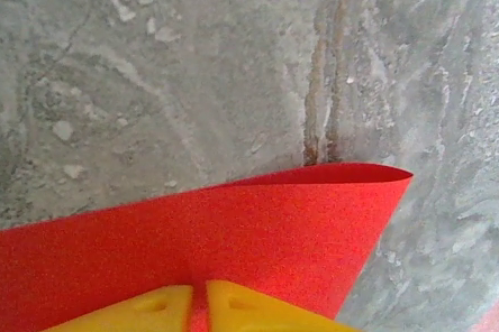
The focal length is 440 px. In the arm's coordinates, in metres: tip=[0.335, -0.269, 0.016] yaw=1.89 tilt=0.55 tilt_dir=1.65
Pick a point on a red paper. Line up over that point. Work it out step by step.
Red paper: pixel (290, 234)
Spot straight below the gripper: (191, 302)
Gap right in the picture ≈ 0.023 m
Gap up in the picture ≈ 0.010 m
Picture right, in the arm's axes = (cos(yaw), sin(yaw)) = (cos(1.89), sin(1.89)) = (-0.314, 0.949)
Picture up, in the arm's axes = (-sin(yaw), cos(yaw)) = (-0.949, -0.314)
Move = gap right · picture right + gap up · picture up = 0.023 · (-0.314, 0.949) + 0.010 · (-0.949, -0.314) = (-0.017, 0.019) m
Goal = tip + move = (0.335, -0.269) + (-0.017, 0.019) = (0.318, -0.250) m
Distance to move = √((-0.017)² + 0.019²) = 0.025 m
Lined up before the move (within 0.02 m)? 0.025 ≥ 0.02, so no
